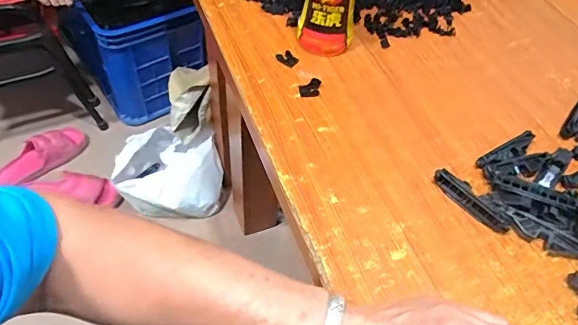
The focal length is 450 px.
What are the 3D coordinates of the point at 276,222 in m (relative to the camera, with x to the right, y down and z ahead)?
(-0.031, 0.143, 1.082)

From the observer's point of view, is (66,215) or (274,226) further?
(274,226)

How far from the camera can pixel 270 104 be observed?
0.509 metres

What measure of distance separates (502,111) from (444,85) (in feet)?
0.246

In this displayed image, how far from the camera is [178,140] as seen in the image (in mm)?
1063

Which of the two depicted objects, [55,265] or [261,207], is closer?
[55,265]

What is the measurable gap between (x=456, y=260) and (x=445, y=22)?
0.367 meters

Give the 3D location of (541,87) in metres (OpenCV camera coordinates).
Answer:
(0.314, -0.094, 0.561)

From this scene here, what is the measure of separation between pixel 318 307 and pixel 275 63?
1.070 feet

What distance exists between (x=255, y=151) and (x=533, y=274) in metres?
0.571

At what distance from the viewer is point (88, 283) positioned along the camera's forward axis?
289 millimetres

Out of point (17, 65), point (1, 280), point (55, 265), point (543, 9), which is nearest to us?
point (1, 280)

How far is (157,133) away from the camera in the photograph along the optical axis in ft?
3.494

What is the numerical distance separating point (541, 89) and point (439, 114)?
147 millimetres

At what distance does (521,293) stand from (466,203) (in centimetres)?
9.2

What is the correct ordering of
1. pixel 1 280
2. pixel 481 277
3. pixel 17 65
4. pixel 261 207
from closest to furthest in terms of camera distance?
pixel 1 280 < pixel 481 277 < pixel 261 207 < pixel 17 65

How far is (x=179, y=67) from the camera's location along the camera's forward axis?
1.163m

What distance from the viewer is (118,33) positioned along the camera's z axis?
105.4 cm

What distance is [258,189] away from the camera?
3.133ft

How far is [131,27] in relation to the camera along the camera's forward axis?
1053mm

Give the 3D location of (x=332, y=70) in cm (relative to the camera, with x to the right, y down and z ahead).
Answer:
(5.2, -11.2, 54.8)

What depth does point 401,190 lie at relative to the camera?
443 mm

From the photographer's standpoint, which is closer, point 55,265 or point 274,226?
point 55,265
